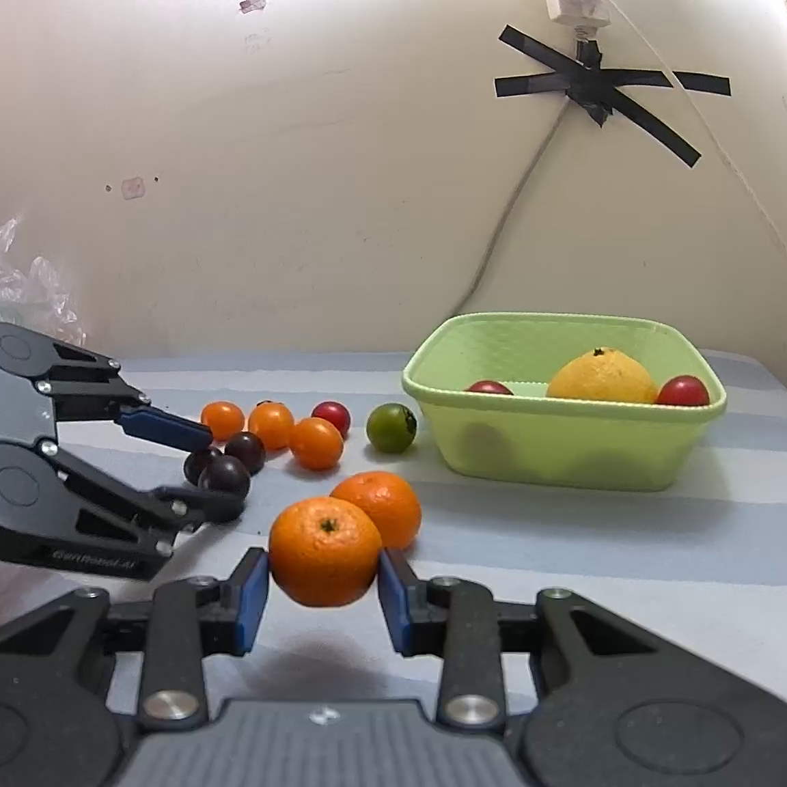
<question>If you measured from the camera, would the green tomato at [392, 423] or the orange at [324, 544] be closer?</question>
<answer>The orange.</answer>
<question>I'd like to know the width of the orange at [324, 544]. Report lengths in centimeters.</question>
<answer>3.1 cm.</answer>
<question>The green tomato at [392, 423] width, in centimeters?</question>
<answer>3.0 cm.</answer>
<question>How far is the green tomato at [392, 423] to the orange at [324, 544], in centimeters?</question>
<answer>17.1 cm.</answer>
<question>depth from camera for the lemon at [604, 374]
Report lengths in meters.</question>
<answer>0.225 m.</answer>
